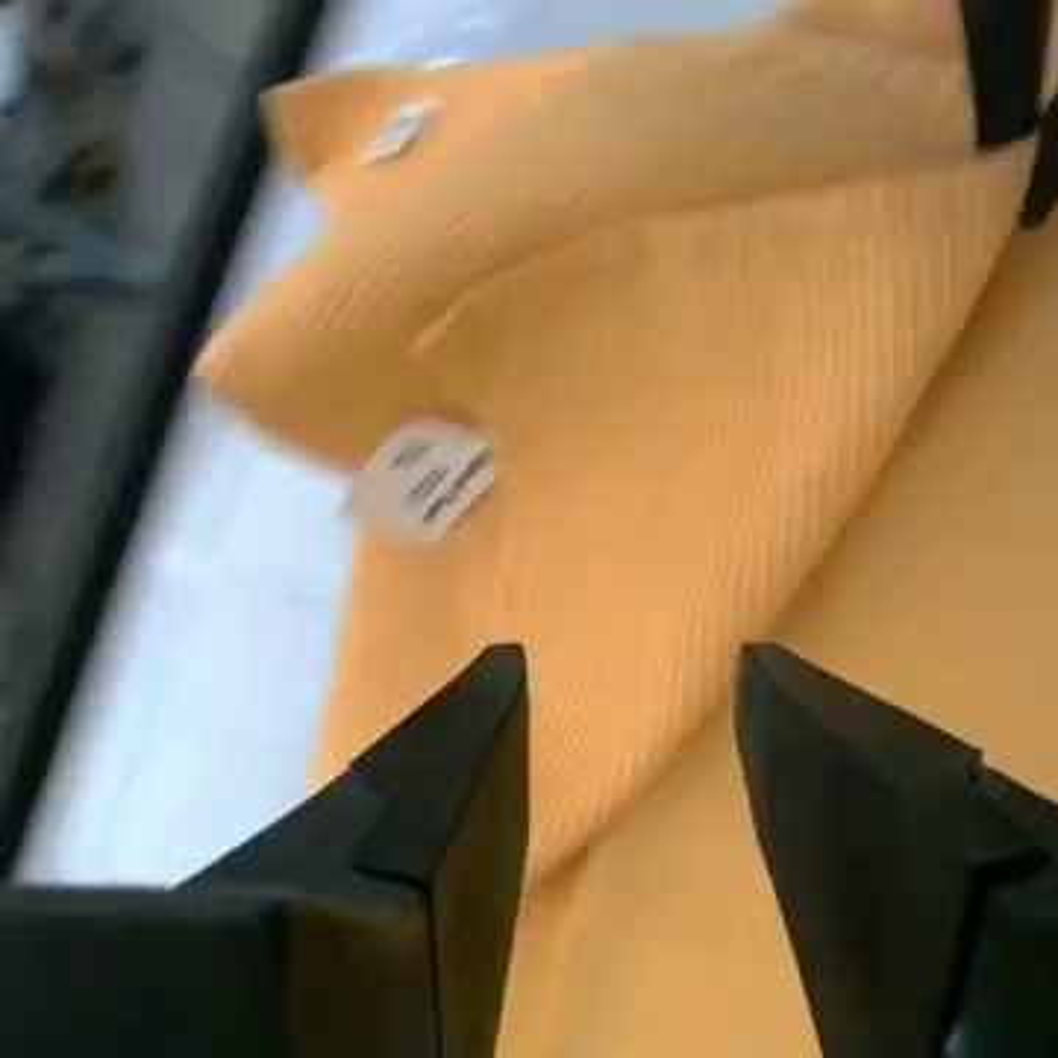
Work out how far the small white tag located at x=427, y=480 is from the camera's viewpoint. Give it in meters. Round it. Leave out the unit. 0.26
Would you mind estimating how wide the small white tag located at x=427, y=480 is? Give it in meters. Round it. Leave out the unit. 0.03
